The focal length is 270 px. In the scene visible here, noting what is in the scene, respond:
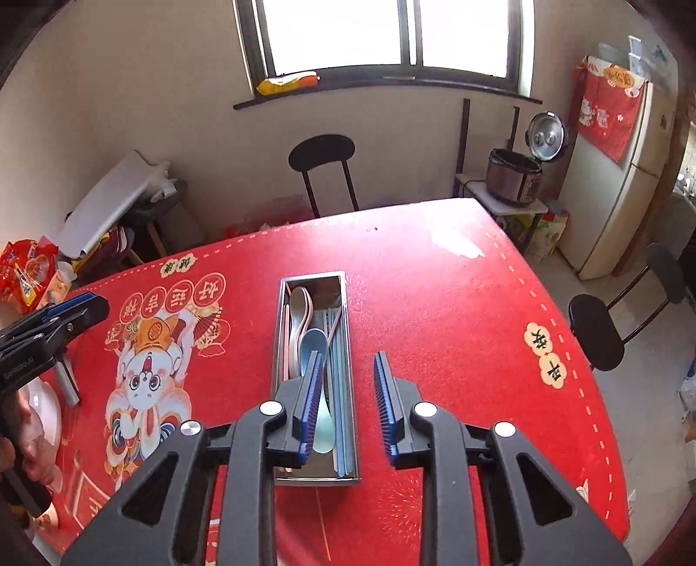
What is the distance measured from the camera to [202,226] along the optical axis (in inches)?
49.55

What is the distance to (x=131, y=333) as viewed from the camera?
41.2 cm

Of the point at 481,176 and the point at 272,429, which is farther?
the point at 481,176

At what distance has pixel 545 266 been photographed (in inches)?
54.45

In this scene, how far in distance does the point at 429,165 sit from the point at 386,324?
117.3 cm

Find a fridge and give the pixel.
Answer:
(617, 183)

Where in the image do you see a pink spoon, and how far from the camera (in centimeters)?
(302, 311), 38.3 centimeters

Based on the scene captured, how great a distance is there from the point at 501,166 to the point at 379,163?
591mm

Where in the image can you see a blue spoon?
(314, 344)

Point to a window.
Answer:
(392, 35)

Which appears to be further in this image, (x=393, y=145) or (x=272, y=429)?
(x=393, y=145)

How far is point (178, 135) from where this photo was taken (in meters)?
0.89

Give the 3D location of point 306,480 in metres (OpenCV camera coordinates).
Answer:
(-0.040, 0.195, 0.222)

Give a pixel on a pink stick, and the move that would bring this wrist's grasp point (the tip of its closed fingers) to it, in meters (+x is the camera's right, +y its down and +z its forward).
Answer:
(334, 326), offset (-0.018, 0.016, 0.252)

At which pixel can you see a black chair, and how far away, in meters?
(321,153), 0.872 meters

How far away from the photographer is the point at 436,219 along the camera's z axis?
528 millimetres

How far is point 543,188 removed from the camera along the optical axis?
132.9cm

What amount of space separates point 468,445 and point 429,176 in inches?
57.23

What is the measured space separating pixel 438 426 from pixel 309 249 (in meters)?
0.46

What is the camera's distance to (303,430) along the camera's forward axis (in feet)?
0.24

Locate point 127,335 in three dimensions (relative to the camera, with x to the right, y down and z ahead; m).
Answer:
(-0.449, 0.092, 0.409)

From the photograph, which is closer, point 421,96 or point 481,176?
point 421,96

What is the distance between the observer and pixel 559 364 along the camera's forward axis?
29.9 cm
